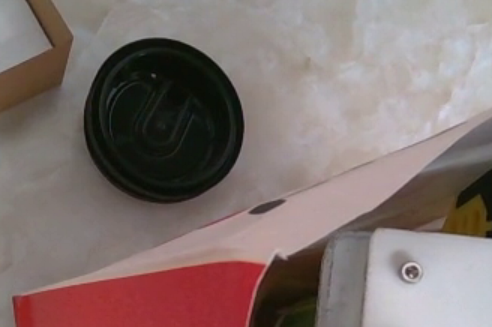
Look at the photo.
### Horizontally speaking, does the black lid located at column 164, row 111 need to move left or right to be in the middle of the image?
Right

### In the robot's view, is the black lid narrower than 20 centimeters? Answer yes or no.
Yes

